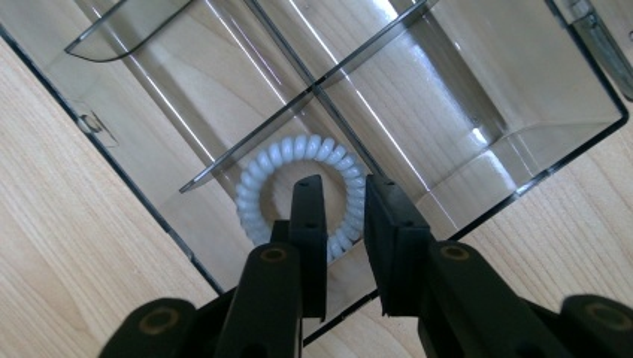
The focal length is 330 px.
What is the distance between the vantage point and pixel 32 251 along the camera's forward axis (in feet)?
0.472

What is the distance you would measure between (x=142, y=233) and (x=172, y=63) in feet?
0.243

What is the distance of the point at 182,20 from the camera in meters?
0.129

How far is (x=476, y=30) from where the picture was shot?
0.422ft

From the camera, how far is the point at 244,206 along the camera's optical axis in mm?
114

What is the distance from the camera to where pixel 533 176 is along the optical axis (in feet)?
0.298

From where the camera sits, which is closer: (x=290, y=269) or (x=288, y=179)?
(x=290, y=269)

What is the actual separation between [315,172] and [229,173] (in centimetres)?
3.7

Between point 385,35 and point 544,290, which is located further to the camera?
point 544,290

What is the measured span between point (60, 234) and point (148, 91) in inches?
2.99

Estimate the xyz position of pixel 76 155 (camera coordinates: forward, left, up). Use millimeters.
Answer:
(138, 102, 10)

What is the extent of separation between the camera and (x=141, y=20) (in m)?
0.119

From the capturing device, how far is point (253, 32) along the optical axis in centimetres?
13.0

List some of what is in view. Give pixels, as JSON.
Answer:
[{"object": "white spiral hair tie", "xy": [299, 149]}]

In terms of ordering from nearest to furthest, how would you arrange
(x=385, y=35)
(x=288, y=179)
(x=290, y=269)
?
(x=290, y=269), (x=385, y=35), (x=288, y=179)

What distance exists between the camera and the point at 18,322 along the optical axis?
148 millimetres

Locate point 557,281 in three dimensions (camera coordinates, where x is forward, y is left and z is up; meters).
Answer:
(0.142, -0.107, -0.045)

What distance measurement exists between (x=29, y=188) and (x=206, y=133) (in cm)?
8.3
